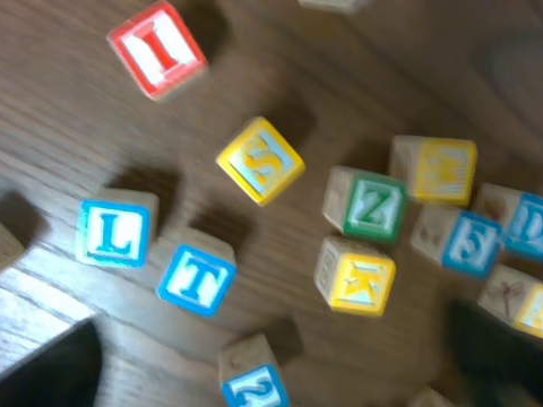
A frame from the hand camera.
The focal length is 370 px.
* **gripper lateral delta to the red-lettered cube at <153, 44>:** 1.9 inches to the left
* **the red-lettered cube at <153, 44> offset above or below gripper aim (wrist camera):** 2.7 inches up
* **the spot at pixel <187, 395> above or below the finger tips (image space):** below
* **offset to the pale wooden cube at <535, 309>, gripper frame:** 6.3 inches to the right, then 3.0 inches down, then 3.9 inches forward
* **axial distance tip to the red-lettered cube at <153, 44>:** 3.7 inches
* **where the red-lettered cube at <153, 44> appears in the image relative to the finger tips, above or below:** above
